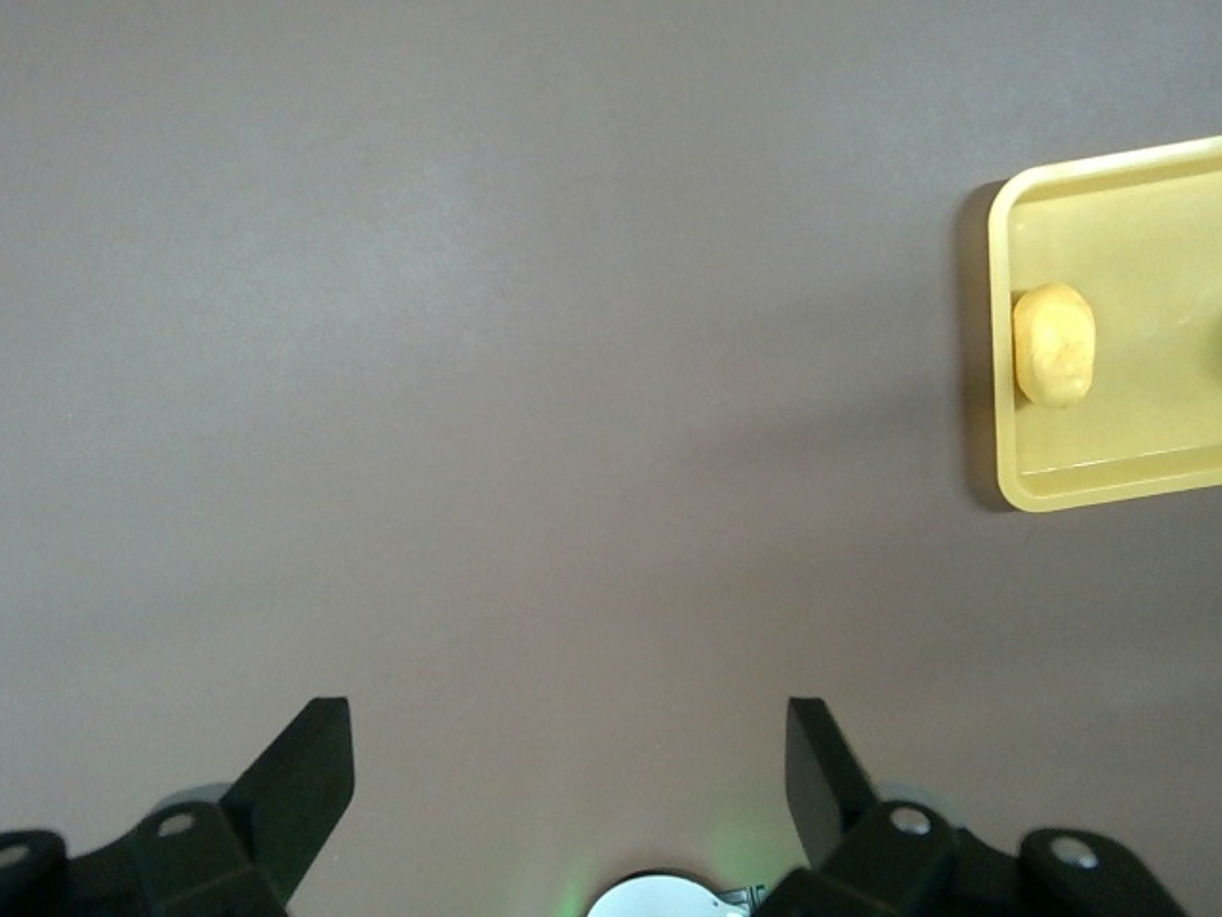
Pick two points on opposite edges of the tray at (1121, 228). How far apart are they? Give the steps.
Physical size ≈ 25.8 cm
Opposite edges: (1105, 157), (1105, 501)
Size in pixels = 501 − 157 = 344 px
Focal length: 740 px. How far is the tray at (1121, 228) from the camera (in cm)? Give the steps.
Depth = focal length × physical size / size in pixels = 740 × 25.8 / 344 = 55.5 cm
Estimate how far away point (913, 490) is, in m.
0.597
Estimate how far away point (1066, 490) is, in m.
0.582
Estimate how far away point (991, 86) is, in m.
0.533
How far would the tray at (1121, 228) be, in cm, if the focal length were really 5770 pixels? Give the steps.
Depth = focal length × physical size / size in pixels = 5770 × 25.8 / 344 = 432.8 cm
